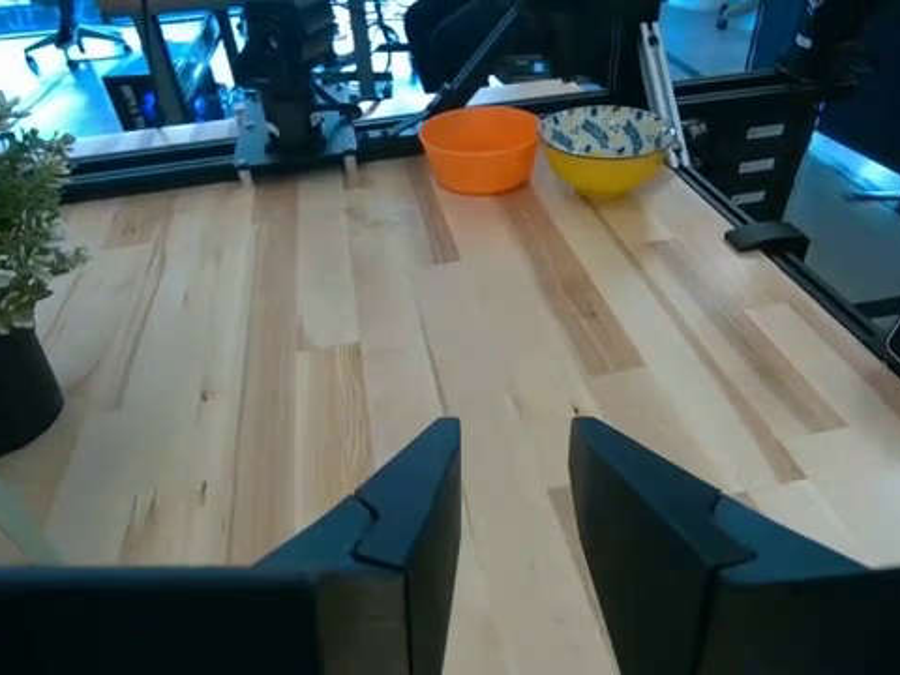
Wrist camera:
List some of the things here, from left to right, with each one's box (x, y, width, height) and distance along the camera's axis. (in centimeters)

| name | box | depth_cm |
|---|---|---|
| office chair | [24, 0, 109, 75] | 361.4 |
| orange bowl | [420, 107, 118, 88] | 63.7 |
| yellow patterned bowl | [540, 105, 135, 94] | 58.5 |

